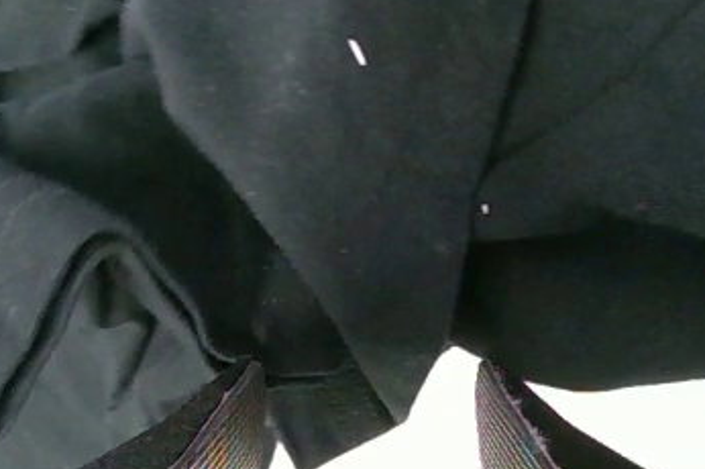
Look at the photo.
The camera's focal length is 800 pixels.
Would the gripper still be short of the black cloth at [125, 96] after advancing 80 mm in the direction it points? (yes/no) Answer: No.
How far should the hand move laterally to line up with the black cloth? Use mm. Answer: Left: 44 mm.
